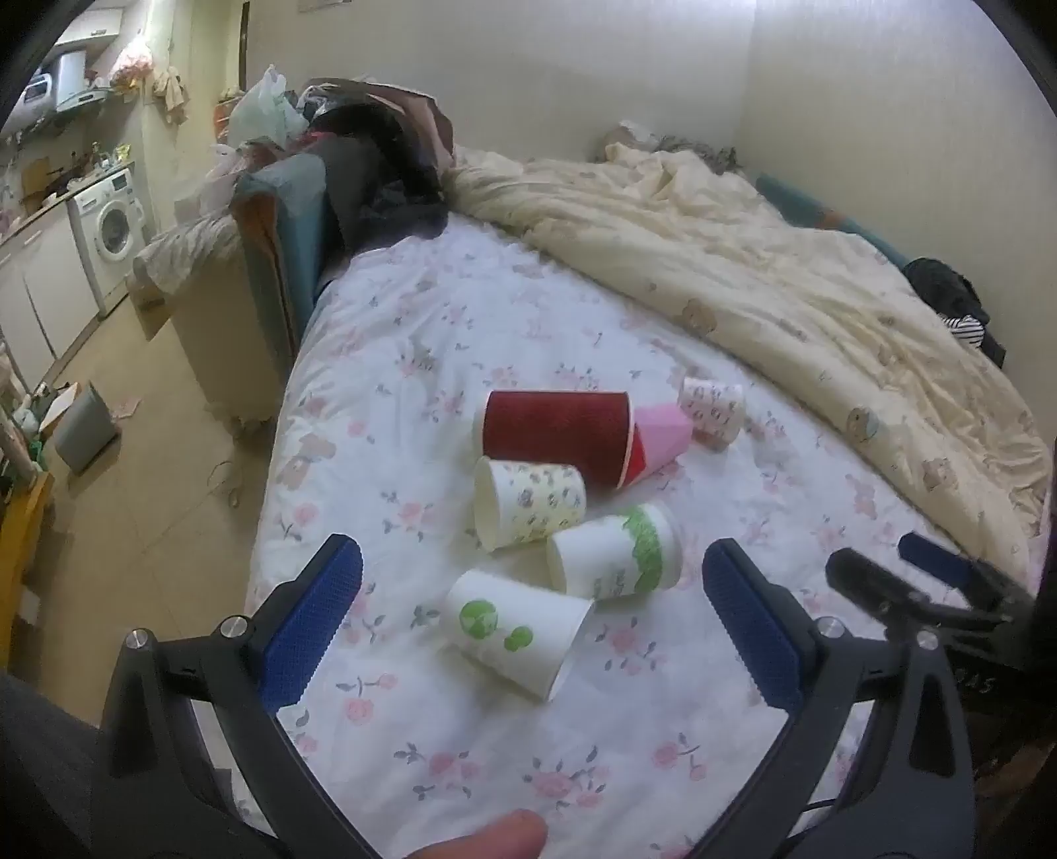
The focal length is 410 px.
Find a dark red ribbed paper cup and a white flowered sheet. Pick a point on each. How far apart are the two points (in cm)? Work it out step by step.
Dark red ribbed paper cup: pixel (570, 427), depth ~ 32.3 cm
White flowered sheet: pixel (423, 746), depth ~ 18.3 cm
Gap across the image ~ 21.5 cm
Depth gap = 32.3 - 18.3 = 14.0 cm
Distance = sqrt(gap across the image**2 + depth gap**2) = sqrt(21.5**2 + 14.0**2) = 25.7 cm
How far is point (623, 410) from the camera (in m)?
0.323
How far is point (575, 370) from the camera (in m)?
0.487
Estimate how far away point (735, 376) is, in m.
0.503
